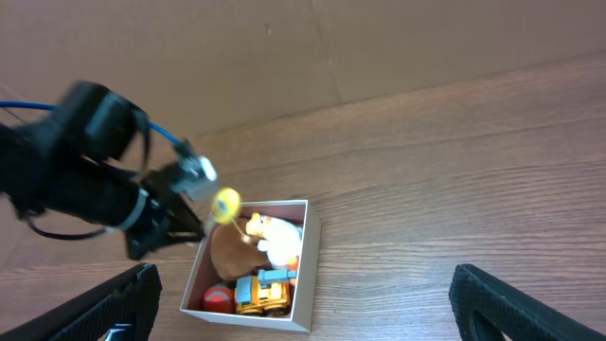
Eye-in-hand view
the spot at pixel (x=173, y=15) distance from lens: 61.1 centimetres
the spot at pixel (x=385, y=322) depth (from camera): 45.9 centimetres
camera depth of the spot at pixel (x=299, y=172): 68.6 centimetres
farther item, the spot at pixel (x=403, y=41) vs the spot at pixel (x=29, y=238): the spot at pixel (x=29, y=238)
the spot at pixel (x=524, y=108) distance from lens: 59.6 centimetres
